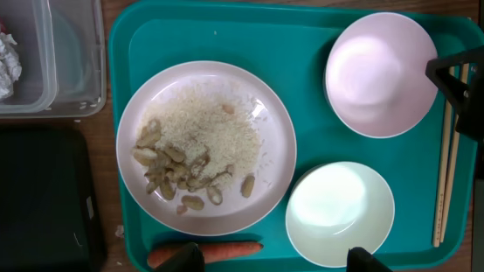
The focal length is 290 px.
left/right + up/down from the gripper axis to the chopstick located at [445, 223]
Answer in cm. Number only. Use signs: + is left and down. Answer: -22.0, 16.5
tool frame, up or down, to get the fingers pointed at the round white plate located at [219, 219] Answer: down
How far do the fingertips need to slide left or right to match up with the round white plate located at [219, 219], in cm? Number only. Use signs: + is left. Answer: 6.4
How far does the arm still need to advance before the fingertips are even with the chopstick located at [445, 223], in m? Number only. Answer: 0.221
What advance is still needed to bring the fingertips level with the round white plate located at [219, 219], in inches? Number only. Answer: 7.5
